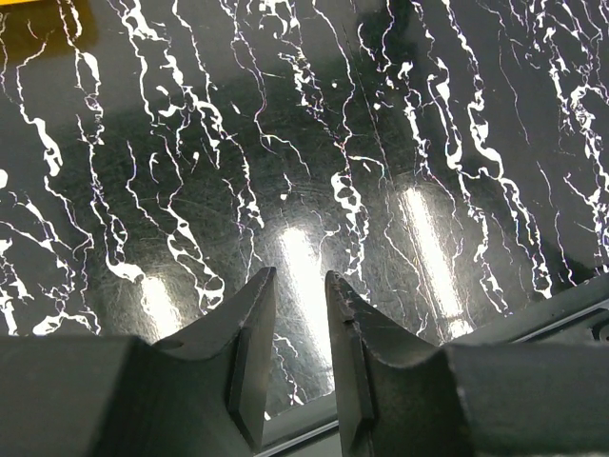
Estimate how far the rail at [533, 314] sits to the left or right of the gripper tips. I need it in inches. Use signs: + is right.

10.0

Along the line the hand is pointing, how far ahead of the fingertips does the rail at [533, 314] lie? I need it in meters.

0.114

